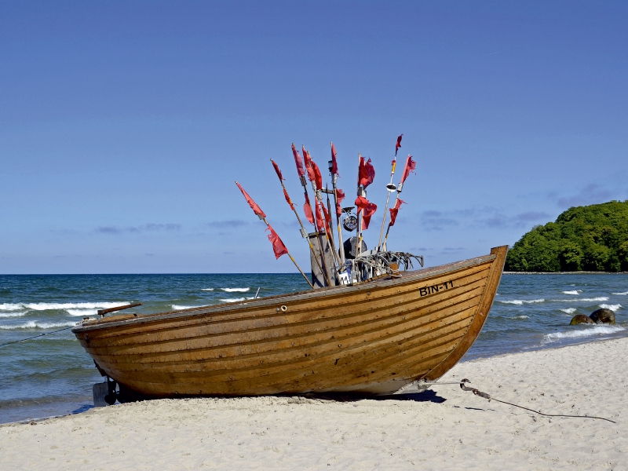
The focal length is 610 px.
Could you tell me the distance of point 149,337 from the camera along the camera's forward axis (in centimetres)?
723

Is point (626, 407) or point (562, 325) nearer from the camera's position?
point (626, 407)

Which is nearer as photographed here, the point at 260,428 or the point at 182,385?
the point at 260,428

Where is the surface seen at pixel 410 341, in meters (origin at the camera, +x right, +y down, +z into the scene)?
(1.05, 1.16, 6.64)

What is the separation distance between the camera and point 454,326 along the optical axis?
670 centimetres

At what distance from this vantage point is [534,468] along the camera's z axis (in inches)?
195

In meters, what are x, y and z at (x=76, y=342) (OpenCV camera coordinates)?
(-6.12, 2.76, 15.65)

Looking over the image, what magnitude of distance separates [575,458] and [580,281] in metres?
56.3

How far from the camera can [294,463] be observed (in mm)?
5156

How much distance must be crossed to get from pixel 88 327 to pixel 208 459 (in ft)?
10.7

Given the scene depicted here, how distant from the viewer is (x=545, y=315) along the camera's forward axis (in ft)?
77.3

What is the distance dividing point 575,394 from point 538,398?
0.59 metres

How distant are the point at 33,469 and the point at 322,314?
306 cm

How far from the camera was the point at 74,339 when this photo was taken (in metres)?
16.2

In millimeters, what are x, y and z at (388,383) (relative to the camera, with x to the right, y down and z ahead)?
(855, 1706, 7000)

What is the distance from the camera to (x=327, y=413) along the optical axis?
21.8ft

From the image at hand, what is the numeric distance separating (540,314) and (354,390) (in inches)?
742

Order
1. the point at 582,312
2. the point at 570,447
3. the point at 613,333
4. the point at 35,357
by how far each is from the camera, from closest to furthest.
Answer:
the point at 570,447
the point at 35,357
the point at 613,333
the point at 582,312

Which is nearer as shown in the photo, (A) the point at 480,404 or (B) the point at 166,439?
(B) the point at 166,439

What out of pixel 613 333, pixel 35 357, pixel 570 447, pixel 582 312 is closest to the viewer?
pixel 570 447

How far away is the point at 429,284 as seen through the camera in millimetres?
6434

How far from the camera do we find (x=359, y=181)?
8.54 meters

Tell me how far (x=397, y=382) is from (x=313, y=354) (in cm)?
109
